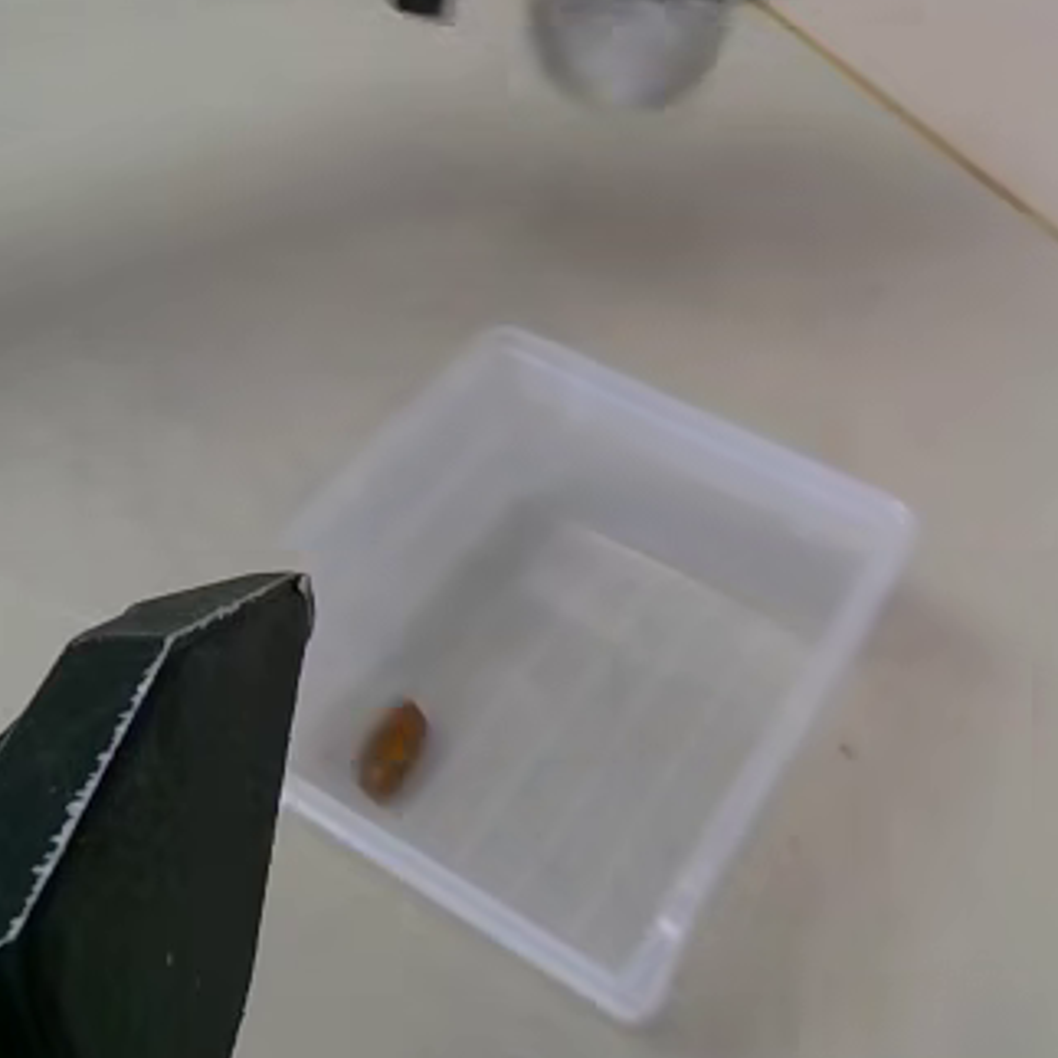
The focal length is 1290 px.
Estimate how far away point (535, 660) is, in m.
0.271
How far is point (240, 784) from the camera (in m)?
0.087
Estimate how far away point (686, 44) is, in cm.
29.4
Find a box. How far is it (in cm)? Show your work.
Pixel: (604, 660)
Edges: (410, 886), (682, 403)
Apparent span = √((682 − 410)² + (886 − 403)²) = 554 px
Physical span ≈ 12.0 cm
Depth = focal length × physical span ÷ apparent span = 1290 × 12.0 ÷ 554 = 27.9 cm
